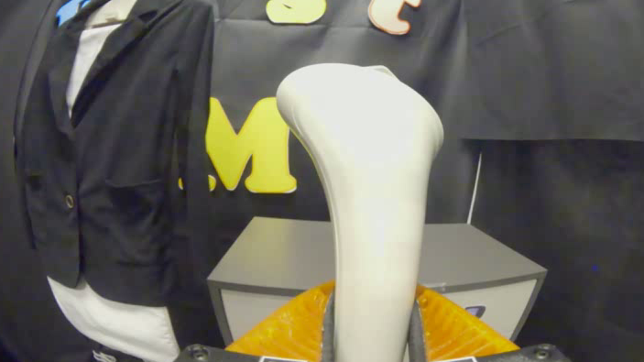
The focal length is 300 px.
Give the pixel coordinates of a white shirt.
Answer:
(117,322)

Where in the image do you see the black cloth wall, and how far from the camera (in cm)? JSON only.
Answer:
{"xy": [607, 60], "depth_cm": 31.2}

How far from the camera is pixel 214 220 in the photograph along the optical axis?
0.875 metres

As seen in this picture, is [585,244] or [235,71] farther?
[235,71]

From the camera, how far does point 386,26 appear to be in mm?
838

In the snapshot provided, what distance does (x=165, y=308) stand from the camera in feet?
1.326

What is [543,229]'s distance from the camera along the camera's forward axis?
0.587m

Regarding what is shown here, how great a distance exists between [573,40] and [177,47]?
0.798 meters

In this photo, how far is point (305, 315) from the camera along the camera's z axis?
0.111m

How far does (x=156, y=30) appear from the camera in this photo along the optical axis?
38.7 centimetres

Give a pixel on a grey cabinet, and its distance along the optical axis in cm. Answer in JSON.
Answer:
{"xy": [296, 263], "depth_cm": 45.2}

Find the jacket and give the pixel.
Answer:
(113,143)

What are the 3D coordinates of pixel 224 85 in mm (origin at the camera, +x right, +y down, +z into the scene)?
(-308, -322, 824)

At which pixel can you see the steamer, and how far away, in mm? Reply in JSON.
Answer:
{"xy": [369, 215], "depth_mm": 125}

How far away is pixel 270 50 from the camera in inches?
32.62

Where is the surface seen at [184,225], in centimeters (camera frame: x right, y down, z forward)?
(-23.0, 8.5, 44.5)

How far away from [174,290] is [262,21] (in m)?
0.876

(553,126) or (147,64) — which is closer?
(147,64)

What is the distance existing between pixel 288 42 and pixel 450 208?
0.837 metres

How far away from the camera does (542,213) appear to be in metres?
0.596

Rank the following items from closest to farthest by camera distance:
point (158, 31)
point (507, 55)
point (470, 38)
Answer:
point (158, 31)
point (507, 55)
point (470, 38)

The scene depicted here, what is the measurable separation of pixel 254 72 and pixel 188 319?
30.24 inches
